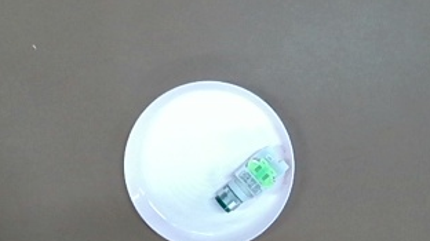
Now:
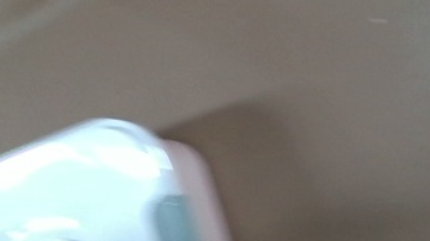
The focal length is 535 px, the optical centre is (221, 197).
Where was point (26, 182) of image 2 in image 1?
out of view
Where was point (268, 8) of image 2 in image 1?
out of view
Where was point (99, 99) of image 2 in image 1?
out of view
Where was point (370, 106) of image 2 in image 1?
[23, 122]
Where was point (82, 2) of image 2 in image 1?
out of view
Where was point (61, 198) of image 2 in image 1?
out of view
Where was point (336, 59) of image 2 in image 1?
out of view
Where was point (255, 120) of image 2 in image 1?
out of view
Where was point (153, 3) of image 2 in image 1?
out of view
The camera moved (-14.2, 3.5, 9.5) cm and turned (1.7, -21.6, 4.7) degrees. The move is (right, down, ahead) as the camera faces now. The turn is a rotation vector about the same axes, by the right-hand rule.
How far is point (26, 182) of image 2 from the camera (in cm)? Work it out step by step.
In image 1: out of view, so can't triangulate
Depth ≈ 51.7 cm
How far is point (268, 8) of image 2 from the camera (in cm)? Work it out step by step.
In image 1: out of view, so can't triangulate
Depth ≈ 56.0 cm
